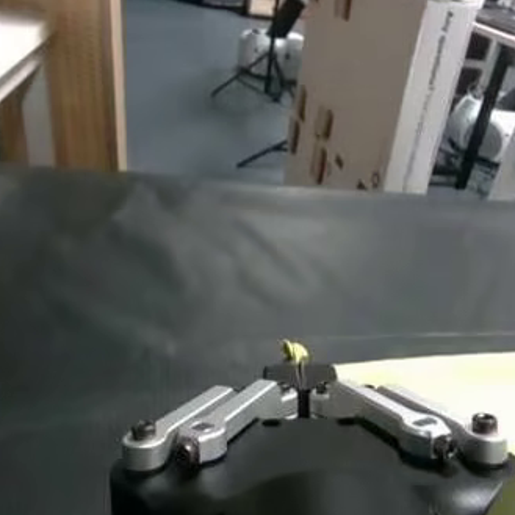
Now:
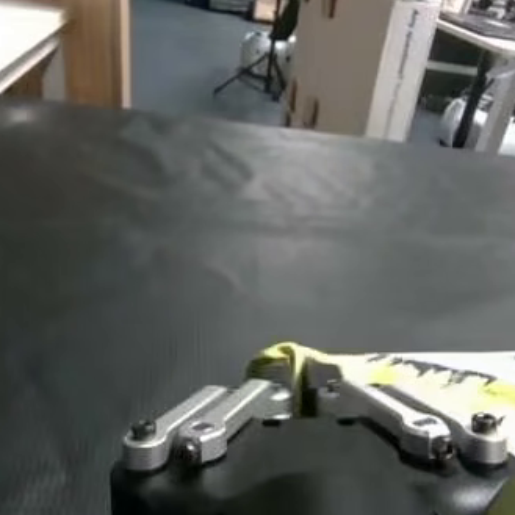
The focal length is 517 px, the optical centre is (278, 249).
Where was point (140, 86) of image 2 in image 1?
[133, 94]
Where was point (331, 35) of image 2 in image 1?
[346, 38]
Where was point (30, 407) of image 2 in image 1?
out of view
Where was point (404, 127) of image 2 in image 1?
[433, 146]
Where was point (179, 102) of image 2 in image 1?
[175, 106]
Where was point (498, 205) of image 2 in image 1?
out of view
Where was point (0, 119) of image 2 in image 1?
out of view
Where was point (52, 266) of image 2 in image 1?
out of view
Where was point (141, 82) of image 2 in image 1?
[135, 85]
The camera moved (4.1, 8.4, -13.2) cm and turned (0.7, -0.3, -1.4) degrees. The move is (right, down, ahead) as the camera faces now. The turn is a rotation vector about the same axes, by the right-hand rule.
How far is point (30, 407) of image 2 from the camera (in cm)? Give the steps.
Match in image 1: out of view, so can't triangulate
Estimated depth ≈ 21.3 cm
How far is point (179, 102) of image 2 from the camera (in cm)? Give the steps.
Match in image 1: (175, 106)
Lens distortion: small
With the camera's turn undone = (175, 106) rotated by (-0.7, 0.3, 1.4) degrees = (182, 110)
Parallax in y = 110 - 102 = 8 px, too small to triangulate
Estimated depth ≈ 299.3 cm
